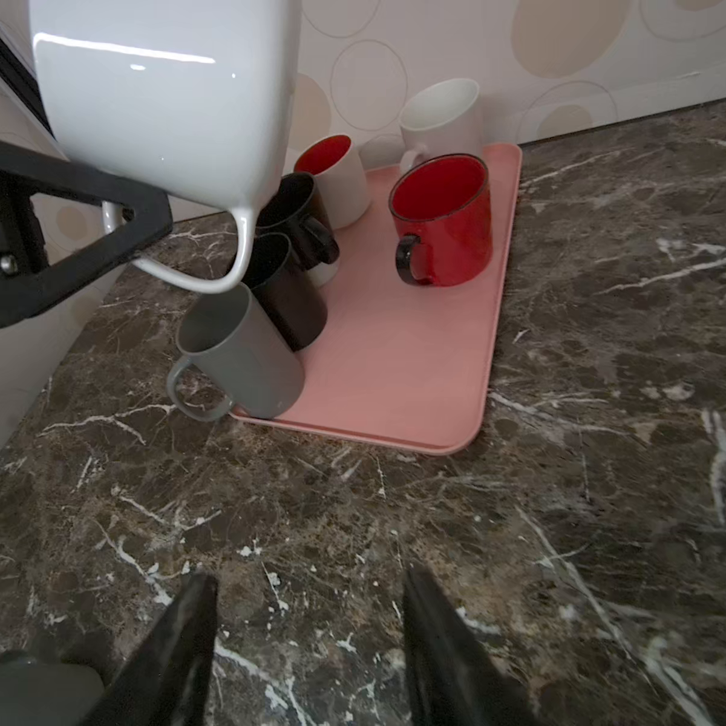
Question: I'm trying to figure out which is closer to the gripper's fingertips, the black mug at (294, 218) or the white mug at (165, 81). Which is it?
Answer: the white mug

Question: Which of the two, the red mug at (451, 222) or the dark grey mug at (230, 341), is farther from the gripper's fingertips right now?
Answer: the red mug

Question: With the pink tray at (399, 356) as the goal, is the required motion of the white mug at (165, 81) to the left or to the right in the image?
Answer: right

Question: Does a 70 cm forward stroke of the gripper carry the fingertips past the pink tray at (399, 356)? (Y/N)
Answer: Y

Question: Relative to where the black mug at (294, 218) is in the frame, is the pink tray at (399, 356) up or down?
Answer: down

